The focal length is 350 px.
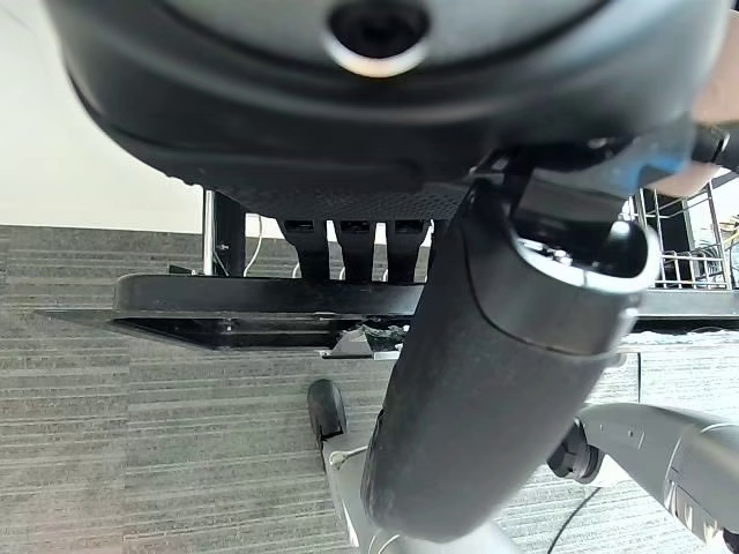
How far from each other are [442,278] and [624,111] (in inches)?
1.48

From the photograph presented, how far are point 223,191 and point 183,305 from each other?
0.09 metres

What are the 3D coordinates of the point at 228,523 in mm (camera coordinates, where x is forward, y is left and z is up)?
(644, 293, -436)

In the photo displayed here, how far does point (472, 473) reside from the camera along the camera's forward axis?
3.36 inches

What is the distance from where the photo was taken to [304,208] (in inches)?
3.67

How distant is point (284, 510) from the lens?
0.67 m

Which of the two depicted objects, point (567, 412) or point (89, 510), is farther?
point (89, 510)

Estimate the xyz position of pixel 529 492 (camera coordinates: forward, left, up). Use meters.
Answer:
(0.775, -0.319, -0.455)

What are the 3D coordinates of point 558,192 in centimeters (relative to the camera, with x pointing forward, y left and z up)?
(5.7, -2.8, 1.6)

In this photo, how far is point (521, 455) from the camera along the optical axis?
7.9cm

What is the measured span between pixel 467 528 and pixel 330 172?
4.25 inches

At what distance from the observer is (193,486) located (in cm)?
64.0

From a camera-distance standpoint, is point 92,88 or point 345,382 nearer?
point 92,88

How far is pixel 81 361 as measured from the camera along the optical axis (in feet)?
2.05

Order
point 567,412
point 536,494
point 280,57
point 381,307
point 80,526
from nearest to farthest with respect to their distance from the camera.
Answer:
point 280,57 → point 567,412 → point 381,307 → point 80,526 → point 536,494

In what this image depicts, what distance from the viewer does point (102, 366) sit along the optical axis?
632mm

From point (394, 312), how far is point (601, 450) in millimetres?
411

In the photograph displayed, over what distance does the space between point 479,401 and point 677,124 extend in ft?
0.18

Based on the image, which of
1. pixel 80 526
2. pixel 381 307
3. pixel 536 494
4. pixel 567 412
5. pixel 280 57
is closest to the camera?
pixel 280 57

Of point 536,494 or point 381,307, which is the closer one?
point 381,307

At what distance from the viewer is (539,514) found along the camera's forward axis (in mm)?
776

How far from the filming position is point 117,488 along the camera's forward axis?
61.4 centimetres

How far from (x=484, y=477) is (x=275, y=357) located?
2.189 feet
